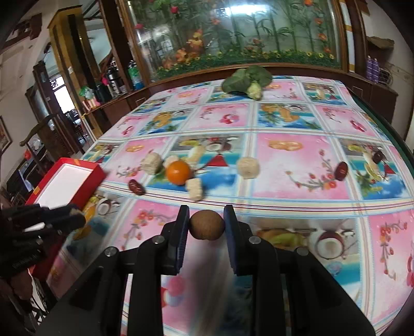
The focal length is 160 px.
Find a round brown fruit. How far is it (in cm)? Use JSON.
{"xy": [207, 224], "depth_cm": 10.3}
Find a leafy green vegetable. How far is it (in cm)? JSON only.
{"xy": [246, 82], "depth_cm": 34.4}
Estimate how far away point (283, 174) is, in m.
0.17
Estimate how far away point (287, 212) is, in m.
0.14
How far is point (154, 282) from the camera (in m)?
0.05
